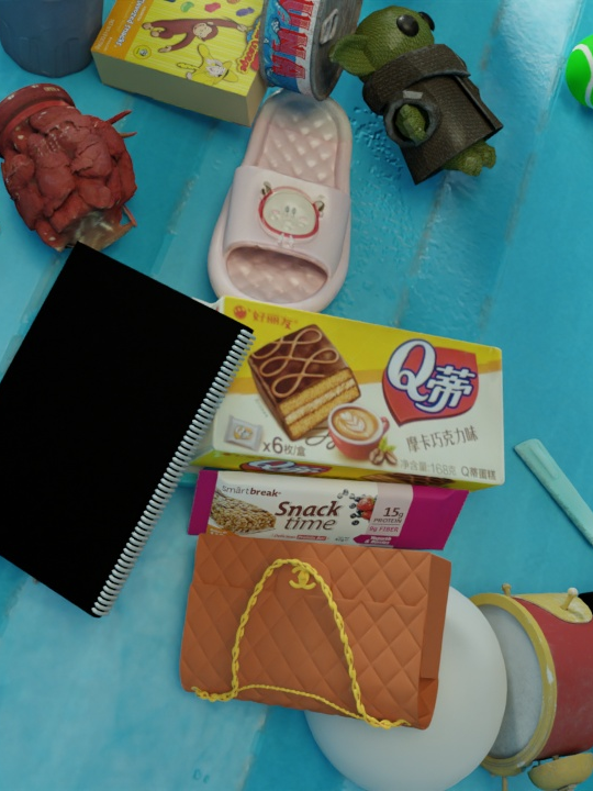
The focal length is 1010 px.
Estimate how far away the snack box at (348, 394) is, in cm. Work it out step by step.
Opposite edges: (196, 451), (503, 476)
Physical span ~ 22.4 cm
Span in the image = sqrt((503 - 196)**2 + (476 - 451)**2) = 308 px
Distance = focal length * physical span / span in the image = 1010 * 22.4 / 308 = 73.5 cm
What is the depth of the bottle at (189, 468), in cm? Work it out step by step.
Opposite edges: (205, 299), (193, 481)
Physical span ~ 13.3 cm
Span in the image = sqrt((205 - 193)**2 + (481 - 299)**2) = 182 px
Distance = focal length * physical span / span in the image = 1010 * 13.3 / 182 = 73.8 cm
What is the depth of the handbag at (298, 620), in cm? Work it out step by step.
Opposite edges: (185, 616), (442, 644)
Physical span ~ 17.0 cm
Span in the image = sqrt((442 - 185)**2 + (644 - 616)**2) = 259 px
Distance = focal length * physical span / span in the image = 1010 * 17.0 / 259 = 66.3 cm
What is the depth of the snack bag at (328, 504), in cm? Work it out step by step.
Opposite edges: (193, 501), (456, 519)
Physical span ~ 19.1 cm
Span in the image = sqrt((456 - 193)**2 + (519 - 501)**2) = 264 px
Distance = focal length * physical span / span in the image = 1010 * 19.1 / 264 = 73.1 cm
